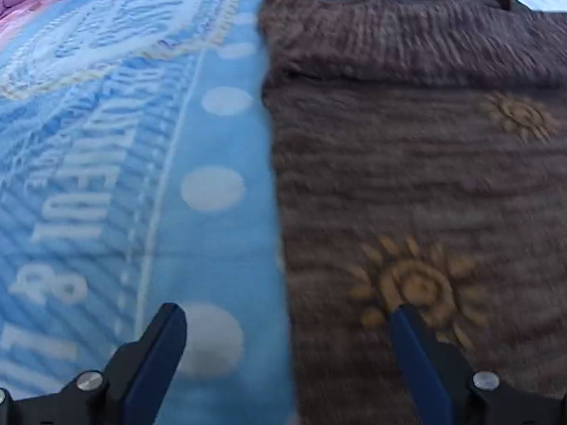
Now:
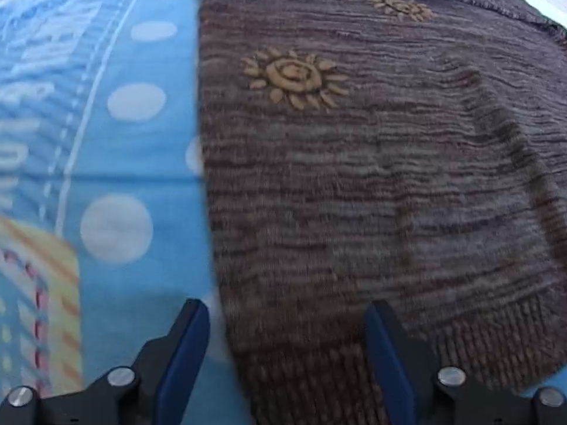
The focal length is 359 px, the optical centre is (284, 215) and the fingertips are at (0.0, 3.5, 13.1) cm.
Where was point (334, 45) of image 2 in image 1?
[462, 216]
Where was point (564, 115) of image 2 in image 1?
out of view
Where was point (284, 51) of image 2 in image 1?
[401, 240]
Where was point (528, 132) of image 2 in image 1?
out of view
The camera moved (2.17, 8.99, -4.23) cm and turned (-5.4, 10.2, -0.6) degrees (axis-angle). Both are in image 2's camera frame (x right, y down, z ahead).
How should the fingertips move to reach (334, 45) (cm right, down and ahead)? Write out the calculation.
Match in image 1: (462, 216)
Lens distortion: too large to triangulate
Depth by eye ≈ 19.9 cm
Right of the camera ≈ 3.0 cm
Down from the camera ≈ -10.3 cm
Offset = (right, down, depth) − fingertips = (3.0, -10.3, 19.9) − (0.0, 3.5, 13.1) = (3.0, -13.8, 6.8) cm
Would closing now pinch that exact spot? no
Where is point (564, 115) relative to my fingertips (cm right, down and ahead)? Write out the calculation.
Match in image 1: out of view, so can't triangulate
Depth by eye ≈ 19.5 cm
Right of the camera ≈ 20.4 cm
Down from the camera ≈ -7.3 cm
Offset = (right, down, depth) − fingertips = (20.4, -7.3, 19.5) − (0.0, 3.5, 13.1) = (20.4, -10.8, 6.4) cm
Would closing now pinch that exact spot? no
